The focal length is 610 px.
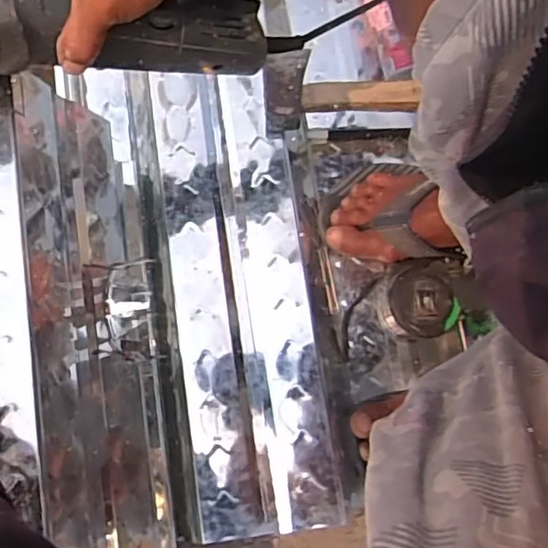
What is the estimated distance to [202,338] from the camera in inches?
24.05

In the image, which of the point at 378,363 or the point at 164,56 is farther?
the point at 378,363

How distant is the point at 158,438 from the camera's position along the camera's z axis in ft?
2.037

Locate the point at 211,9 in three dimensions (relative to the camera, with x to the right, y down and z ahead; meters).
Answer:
(-0.045, -0.189, 0.431)

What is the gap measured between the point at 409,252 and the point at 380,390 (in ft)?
0.493

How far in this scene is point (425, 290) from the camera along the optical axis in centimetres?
63.5

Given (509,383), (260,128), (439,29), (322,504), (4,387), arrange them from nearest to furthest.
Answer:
(439,29), (509,383), (4,387), (322,504), (260,128)

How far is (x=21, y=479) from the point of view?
1.240 feet

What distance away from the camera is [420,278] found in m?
0.639

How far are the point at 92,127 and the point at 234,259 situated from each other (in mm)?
193

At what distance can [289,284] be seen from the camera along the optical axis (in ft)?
2.056

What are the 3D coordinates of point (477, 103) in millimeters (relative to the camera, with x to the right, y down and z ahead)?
(103, -86, 315)

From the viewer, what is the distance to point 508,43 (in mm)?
283

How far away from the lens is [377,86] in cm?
64.9

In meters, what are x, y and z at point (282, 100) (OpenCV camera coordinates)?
(0.009, -0.181, 0.634)

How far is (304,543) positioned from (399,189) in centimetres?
38.4

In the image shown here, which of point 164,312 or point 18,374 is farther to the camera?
point 164,312

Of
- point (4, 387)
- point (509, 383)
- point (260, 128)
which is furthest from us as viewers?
point (260, 128)

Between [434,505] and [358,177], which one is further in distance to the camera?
[358,177]

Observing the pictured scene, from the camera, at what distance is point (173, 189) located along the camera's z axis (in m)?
0.640

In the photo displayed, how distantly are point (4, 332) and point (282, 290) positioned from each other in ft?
0.984

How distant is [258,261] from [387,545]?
405mm

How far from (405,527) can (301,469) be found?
1.146 feet
